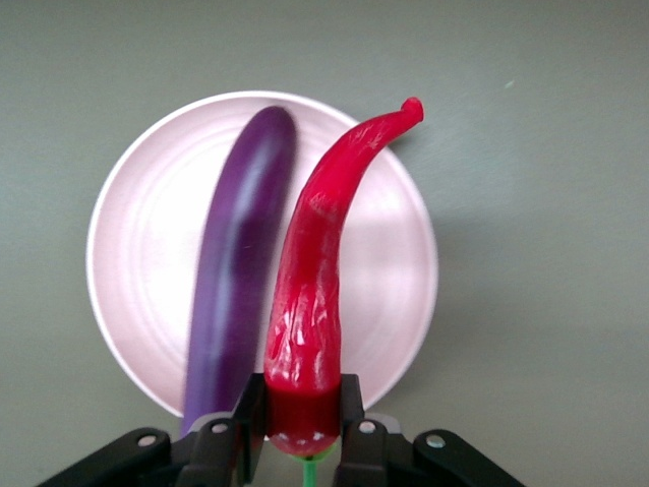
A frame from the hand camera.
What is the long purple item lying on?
A pink plate

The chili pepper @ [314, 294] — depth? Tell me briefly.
14.6 centimetres, roughly.

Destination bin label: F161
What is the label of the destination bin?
The destination bin label is F161.

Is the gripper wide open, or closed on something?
Closed on something

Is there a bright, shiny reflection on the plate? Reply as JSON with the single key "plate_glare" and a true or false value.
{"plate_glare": true}

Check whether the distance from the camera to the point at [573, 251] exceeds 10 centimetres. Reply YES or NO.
YES

